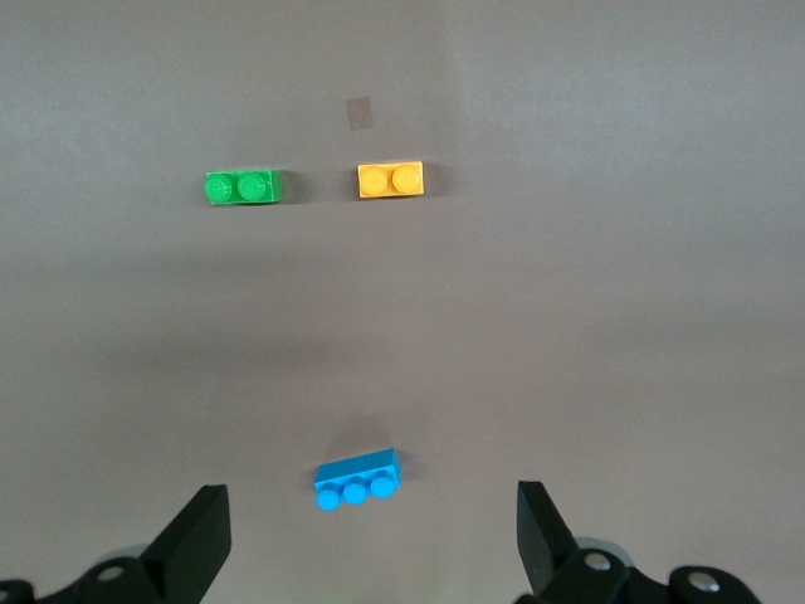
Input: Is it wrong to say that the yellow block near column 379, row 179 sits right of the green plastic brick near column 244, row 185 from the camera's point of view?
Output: no
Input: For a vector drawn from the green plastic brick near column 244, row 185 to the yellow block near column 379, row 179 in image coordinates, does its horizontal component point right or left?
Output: right
